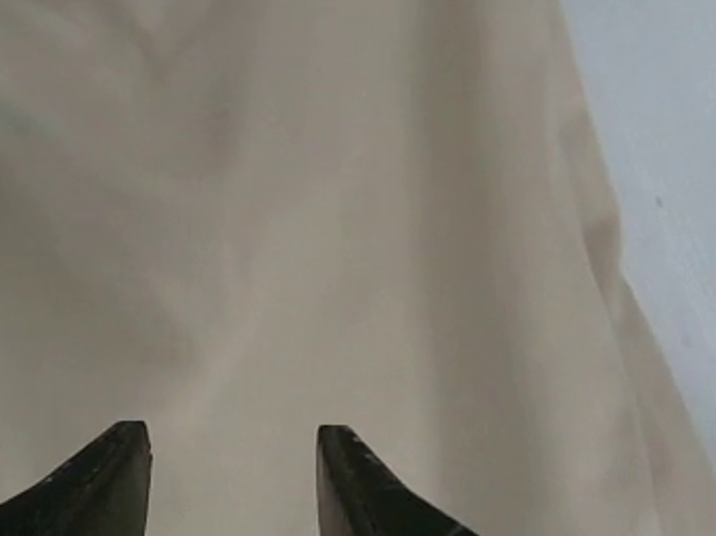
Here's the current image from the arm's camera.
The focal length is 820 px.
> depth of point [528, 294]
25.7 centimetres
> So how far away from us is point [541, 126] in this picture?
25.5 centimetres
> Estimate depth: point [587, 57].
26.0 centimetres
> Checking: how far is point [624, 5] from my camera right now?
26.3 centimetres
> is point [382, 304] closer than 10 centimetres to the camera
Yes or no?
No
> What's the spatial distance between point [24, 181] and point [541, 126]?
14.9 centimetres
